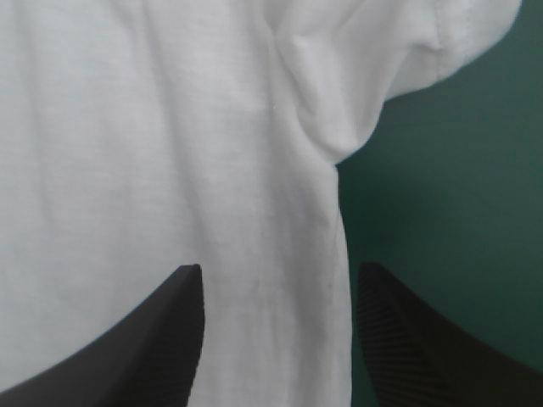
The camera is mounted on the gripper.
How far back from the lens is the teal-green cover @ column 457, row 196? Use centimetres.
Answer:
Looking through the camera, the teal-green cover @ column 457, row 196 is about 15.8 cm away.
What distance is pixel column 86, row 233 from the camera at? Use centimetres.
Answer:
The distance between the lens and pixel column 86, row 233 is 17.7 cm.
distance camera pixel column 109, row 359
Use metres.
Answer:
The range from the camera to pixel column 109, row 359 is 0.074 m.
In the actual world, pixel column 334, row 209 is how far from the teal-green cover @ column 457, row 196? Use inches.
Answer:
The segment joining pixel column 334, row 209 and the teal-green cover @ column 457, row 196 has a length of 1.8 in.
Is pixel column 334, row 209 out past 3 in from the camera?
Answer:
yes
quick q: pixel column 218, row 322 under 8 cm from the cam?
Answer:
no
